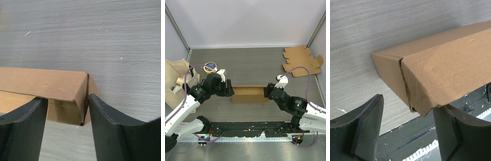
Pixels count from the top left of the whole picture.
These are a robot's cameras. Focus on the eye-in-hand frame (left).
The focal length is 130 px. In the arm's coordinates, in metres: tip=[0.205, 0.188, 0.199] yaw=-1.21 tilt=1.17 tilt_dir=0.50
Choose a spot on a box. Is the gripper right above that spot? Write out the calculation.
Box: pixel (30, 84)
Where the gripper would land: (68, 96)
Gap right in the picture: about -0.037 m
Gap up in the picture: about 0.012 m
Picture right, in the arm's axes = (cos(yaw), sin(yaw)) = (cos(-1.21), sin(-1.21)) = (0.353, -0.936)
Picture up, in the arm's axes = (-sin(yaw), cos(yaw)) = (0.936, 0.353)
Move = gap right * picture right + gap up * picture up = -0.037 * (0.353, -0.936) + 0.012 * (0.936, 0.353) = (-0.002, 0.039) m
Goal = tip + move = (0.205, 0.188) + (-0.002, 0.039) = (0.203, 0.227) m
Distance to move = sqrt((-0.002)^2 + 0.039^2) = 0.039 m
Lined up (within 0.02 m)? 0.039 >= 0.02, so no
